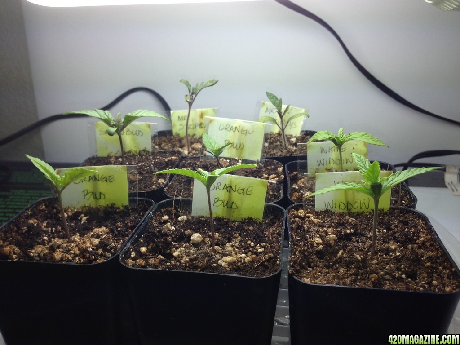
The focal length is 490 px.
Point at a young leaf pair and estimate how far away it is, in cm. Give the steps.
Location: (374, 186)
Edge pixels: (307, 196), (441, 166)
Size in the image = sqrt((441 - 307)**2 + (196 - 166)**2) = 137 px
Physical size ~ 7.6 cm
Depth = focal length * physical size / size in the image = 490 * 7.6 / 137 = 27.2 cm
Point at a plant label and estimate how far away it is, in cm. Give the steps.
Location: (347, 195)
Edge pixels: (316, 190), (389, 199)
Size in the image = sqrt((389 - 316)**2 + (199 - 190)**2) = 74 px
Physical size ~ 4.9 cm
Depth = focal length * physical size / size in the image = 490 * 4.9 / 74 = 32.4 cm
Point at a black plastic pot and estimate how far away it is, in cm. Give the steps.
Location: (304, 166)
Edge pixels: (285, 176), (413, 192)
Size in the image = sqrt((413 - 285)**2 + (192 - 176)**2) = 129 px
Physical size ~ 10.0 cm
Depth = focal length * physical size / size in the image = 490 * 10.0 / 129 = 38.0 cm
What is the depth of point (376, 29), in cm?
38.8
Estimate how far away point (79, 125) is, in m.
0.455
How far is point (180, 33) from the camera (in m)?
0.415
